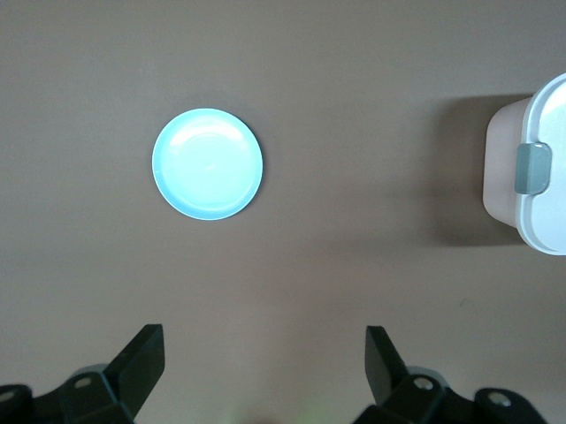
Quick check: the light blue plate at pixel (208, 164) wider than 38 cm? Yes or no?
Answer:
no
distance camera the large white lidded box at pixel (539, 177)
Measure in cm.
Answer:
43.3 cm
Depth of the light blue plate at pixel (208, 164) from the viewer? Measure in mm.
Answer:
583 mm
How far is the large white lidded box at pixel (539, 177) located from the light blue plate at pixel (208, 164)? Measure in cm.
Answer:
48.1 cm
